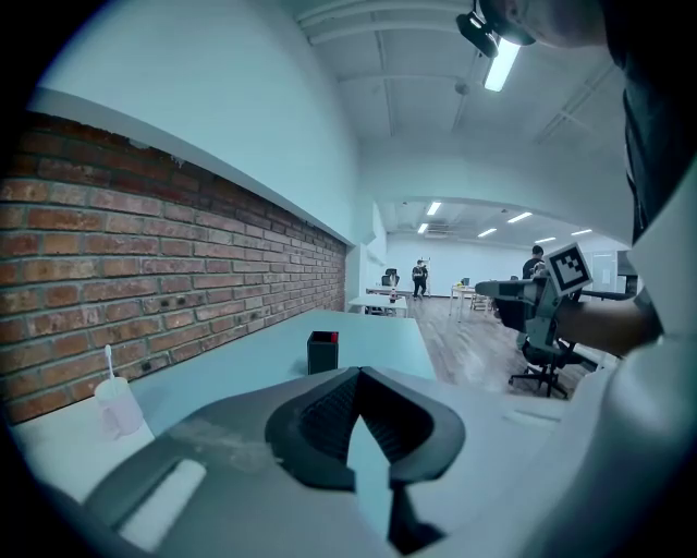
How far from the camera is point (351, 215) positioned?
5.924ft

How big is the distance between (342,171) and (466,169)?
1716 mm

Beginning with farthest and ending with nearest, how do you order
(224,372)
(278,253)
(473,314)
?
(473,314) → (278,253) → (224,372)

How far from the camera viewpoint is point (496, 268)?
4947 millimetres

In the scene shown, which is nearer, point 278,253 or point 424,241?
point 278,253

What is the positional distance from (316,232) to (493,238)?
675.8 cm

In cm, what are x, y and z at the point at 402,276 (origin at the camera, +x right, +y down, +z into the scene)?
(180.0, -22.0, 569.1)

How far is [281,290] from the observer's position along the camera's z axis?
92.4 centimetres

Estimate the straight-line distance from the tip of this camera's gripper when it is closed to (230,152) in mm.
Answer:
690

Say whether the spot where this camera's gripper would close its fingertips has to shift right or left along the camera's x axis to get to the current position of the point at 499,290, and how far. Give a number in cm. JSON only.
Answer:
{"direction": "right", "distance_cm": 23.0}

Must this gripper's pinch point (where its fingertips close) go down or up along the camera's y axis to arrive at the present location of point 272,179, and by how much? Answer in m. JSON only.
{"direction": "up", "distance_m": 0.501}

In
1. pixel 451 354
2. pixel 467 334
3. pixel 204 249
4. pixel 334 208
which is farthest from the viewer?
pixel 467 334

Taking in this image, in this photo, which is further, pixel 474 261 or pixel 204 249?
pixel 474 261

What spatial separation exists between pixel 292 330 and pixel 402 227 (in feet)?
18.56

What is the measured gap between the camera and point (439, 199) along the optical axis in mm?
1928

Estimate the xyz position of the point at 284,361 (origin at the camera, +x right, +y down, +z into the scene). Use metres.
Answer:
(-0.230, 0.271, 0.512)

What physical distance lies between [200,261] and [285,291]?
53.6 centimetres

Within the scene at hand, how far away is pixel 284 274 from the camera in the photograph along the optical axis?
0.95 metres

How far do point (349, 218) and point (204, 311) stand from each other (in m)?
1.58

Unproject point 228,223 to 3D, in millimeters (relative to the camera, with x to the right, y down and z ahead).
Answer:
(-503, -239, 557)

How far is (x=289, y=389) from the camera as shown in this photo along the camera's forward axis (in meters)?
0.07

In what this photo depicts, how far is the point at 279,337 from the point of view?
2.309 ft

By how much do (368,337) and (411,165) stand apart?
2.29 metres

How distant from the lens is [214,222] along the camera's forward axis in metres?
0.49

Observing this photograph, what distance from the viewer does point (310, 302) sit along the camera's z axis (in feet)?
4.18

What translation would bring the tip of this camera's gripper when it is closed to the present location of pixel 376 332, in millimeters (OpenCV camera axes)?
(119, 209, 717)

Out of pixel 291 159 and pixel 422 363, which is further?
pixel 291 159
